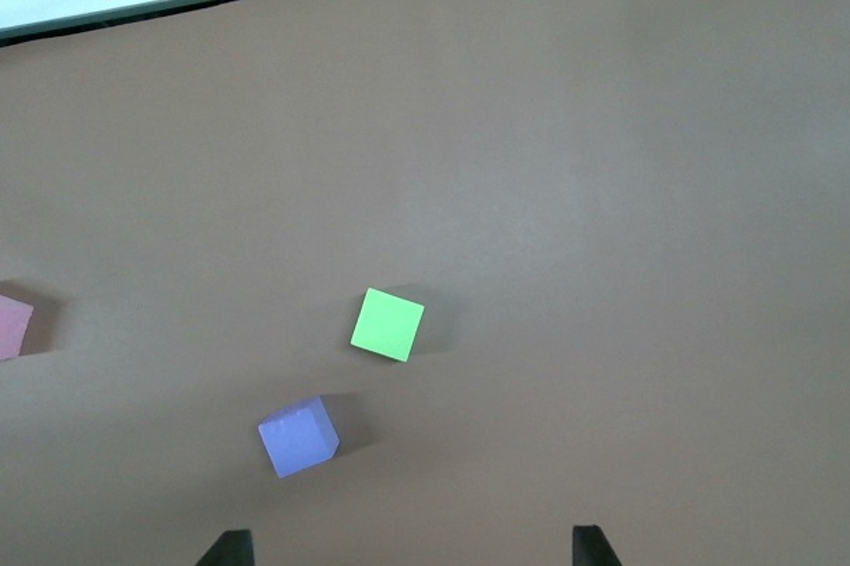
(1) Suppose the image is mirrored top-to-bottom; is the purple block located at (299, 436) then positioned lower in it than the green cube located at (386, 327)?
Options: no | yes
Solution: no
(2) If rows were numbered upward starting from the bottom edge, which of the green cube located at (386, 327) or the purple block located at (299, 436) would be in a higher-numbered row?
Options: the green cube | the purple block
Solution: the green cube
